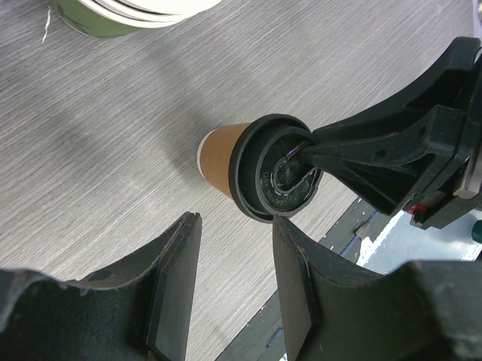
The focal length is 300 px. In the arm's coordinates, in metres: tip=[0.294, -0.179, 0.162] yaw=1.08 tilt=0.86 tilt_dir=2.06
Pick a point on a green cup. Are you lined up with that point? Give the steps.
Green cup: at (80, 18)
Where the gripper would land if lowered vertically: (147, 176)
Gap right in the image ≈ -0.052 m
Gap up in the image ≈ 0.107 m
Image right, in the arm's axes = (cos(yaw), sin(yaw)) = (cos(1.08), sin(1.08)) = (0.471, 0.882)
Image up, in the arm's axes = (-sin(yaw), cos(yaw)) = (-0.882, 0.471)
Move = gap right × image right + gap up × image up = -0.052 × (0.471, 0.882) + 0.107 × (-0.882, 0.471) = (-0.119, 0.005) m
Goal = tip + move = (0.294, -0.179) + (-0.119, 0.005) = (0.175, -0.174) m
Length of the move = √((-0.119)² + 0.005²) = 0.119 m
Lined up (within 0.02 m)? 0.119 ≥ 0.02, so no
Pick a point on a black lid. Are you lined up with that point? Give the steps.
Black lid: at (272, 183)
Where the gripper would land if lowered vertically: (147, 176)
Gap right in the image ≈ 0.062 m
Gap up in the image ≈ 0.003 m
Image right, in the arm's axes = (cos(yaw), sin(yaw)) = (cos(1.08), sin(1.08)) = (0.471, 0.882)
Image up, in the arm's axes = (-sin(yaw), cos(yaw)) = (-0.882, 0.471)
Move = gap right × image right + gap up × image up = 0.062 × (0.471, 0.882) + 0.003 × (-0.882, 0.471) = (0.027, 0.056) m
Goal = tip + move = (0.294, -0.179) + (0.027, 0.056) = (0.321, -0.123) m
Length of the move = √(0.027² + 0.056²) = 0.062 m
Lined up (within 0.02 m)? 0.062 ≥ 0.02, so no
